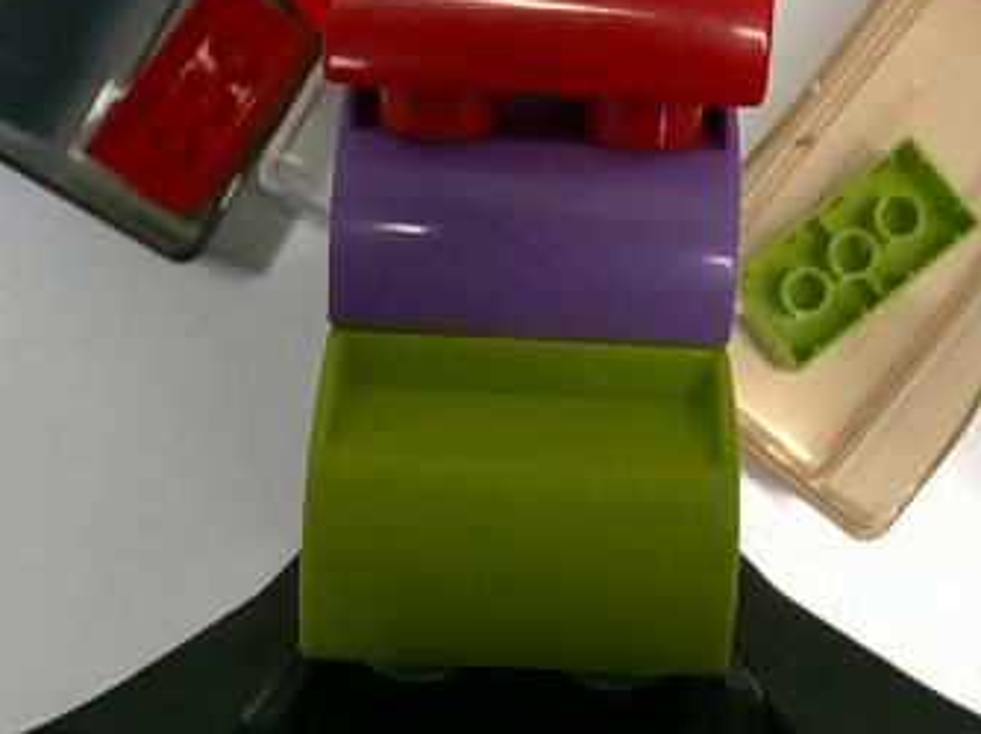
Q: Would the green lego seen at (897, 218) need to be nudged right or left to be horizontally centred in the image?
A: left
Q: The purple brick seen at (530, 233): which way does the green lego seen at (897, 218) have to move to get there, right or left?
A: left
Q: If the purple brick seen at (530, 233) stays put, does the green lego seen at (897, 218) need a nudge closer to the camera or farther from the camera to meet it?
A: closer
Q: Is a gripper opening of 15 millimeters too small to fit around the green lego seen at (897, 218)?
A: yes
